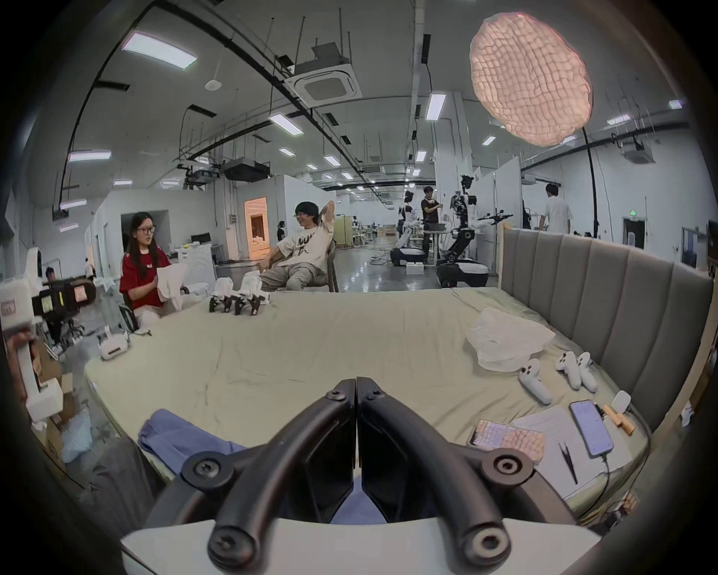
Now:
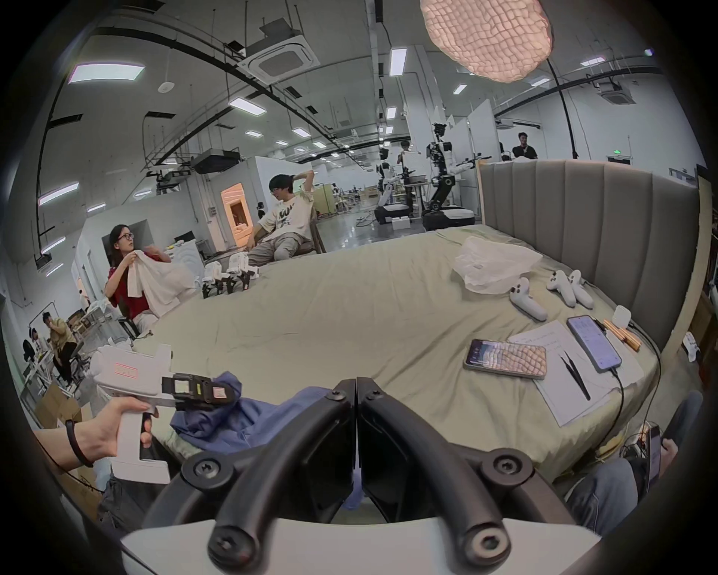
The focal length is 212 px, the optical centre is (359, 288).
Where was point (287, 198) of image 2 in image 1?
[308, 226]
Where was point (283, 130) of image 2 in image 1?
[315, 154]
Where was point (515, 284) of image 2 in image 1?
[526, 365]
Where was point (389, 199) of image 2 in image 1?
[406, 242]
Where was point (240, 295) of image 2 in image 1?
[247, 320]
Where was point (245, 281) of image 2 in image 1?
[255, 306]
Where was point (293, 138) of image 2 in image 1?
[323, 164]
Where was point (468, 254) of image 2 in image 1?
[484, 327]
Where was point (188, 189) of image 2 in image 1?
[214, 191]
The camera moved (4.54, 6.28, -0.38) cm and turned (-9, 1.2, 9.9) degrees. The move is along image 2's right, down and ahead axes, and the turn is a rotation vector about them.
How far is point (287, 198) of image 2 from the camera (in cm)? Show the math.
Match in image 1: (308, 226)
Lens distortion: too large to triangulate
Depth by eye ≈ 184.7 cm
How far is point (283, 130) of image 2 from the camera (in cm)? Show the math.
Match in image 1: (315, 154)
Lens distortion: too large to triangulate
Depth by eye ≈ 580.1 cm
